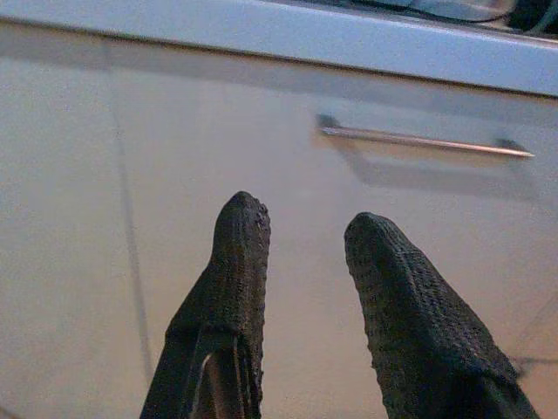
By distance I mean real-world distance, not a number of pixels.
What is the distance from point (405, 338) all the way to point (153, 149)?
31.3 cm

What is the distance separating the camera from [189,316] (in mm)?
64

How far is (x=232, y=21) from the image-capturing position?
265mm

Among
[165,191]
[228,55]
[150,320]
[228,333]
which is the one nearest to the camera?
[228,333]

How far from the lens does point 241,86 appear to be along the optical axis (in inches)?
11.68

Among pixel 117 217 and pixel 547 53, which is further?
pixel 117 217

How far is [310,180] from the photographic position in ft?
1.137

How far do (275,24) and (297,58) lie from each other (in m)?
0.030

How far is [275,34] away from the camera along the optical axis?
0.269 meters

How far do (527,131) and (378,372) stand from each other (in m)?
0.344

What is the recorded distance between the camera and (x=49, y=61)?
0.286 meters

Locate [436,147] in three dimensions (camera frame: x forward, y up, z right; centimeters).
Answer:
(33.0, 5.9, 14.7)

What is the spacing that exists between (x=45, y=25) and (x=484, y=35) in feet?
1.138

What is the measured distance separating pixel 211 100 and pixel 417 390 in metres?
0.286

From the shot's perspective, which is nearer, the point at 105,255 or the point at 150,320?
the point at 105,255

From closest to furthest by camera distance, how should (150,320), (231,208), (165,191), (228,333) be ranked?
(228,333) < (231,208) < (165,191) < (150,320)

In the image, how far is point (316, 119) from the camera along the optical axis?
31.2cm

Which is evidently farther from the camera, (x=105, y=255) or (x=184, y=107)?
(x=105, y=255)

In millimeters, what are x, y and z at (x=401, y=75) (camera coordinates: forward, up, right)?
(292, 113, 101)

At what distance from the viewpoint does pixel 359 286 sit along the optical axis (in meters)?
0.093

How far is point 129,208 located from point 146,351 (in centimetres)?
25.1

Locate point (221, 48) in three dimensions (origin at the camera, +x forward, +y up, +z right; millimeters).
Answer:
(272, 126, -47)

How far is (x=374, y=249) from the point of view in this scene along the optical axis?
0.269 ft
